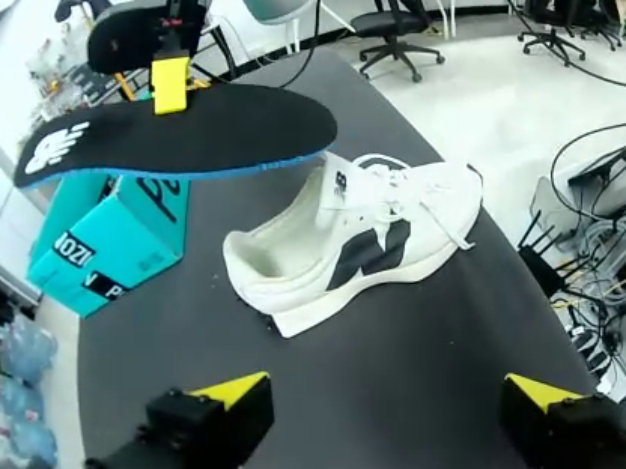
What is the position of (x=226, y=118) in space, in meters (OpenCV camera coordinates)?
(-0.058, -0.075, 0.192)

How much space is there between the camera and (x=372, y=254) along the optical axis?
29.1 cm

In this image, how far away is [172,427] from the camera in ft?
0.20

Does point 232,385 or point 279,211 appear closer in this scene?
point 232,385

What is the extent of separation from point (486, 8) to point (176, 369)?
431.5 centimetres

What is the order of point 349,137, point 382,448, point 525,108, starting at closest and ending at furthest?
point 382,448 → point 349,137 → point 525,108

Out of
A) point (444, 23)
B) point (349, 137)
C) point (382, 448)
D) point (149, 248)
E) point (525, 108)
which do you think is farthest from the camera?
point (444, 23)

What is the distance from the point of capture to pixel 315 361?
30.8 cm

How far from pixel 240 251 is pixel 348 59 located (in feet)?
9.06

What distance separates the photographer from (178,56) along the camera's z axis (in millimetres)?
181

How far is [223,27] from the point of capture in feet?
8.45

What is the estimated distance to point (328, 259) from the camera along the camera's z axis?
27.6 centimetres

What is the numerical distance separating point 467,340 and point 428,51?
8.065ft

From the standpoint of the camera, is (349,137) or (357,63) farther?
(357,63)

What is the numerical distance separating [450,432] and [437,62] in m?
2.55

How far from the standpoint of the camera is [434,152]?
0.43 metres

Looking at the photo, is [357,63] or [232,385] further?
[357,63]

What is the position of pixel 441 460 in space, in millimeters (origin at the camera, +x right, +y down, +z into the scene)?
(105, 201, 211)

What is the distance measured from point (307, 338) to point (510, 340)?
0.21 metres

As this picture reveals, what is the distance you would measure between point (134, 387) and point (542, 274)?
111.8 centimetres

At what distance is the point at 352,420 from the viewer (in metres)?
0.26

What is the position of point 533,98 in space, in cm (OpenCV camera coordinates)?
(136.9, -96.0, 157.8)

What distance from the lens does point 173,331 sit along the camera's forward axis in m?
0.39
